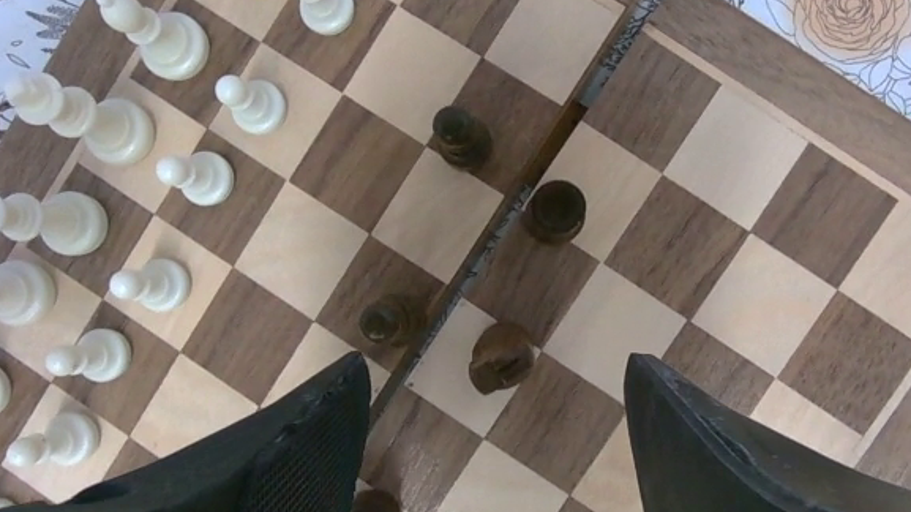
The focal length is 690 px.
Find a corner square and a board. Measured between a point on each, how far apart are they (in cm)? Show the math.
Corner square: pixel (851, 362), depth ≈ 19.4 cm
Board: pixel (804, 256), depth ≈ 19.4 cm
Offset in the image plane ≈ 3.3 cm
Depth offset = 19.4 - 19.4 = 0.0 cm
Distance = √(offset in the image plane² + depth offset²) = √(3.3² + 0.0²) = 3.3 cm
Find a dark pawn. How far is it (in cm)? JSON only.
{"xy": [460, 133], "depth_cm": 17.4}
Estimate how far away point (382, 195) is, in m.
0.20
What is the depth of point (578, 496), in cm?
19.8
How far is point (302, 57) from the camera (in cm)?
20.3
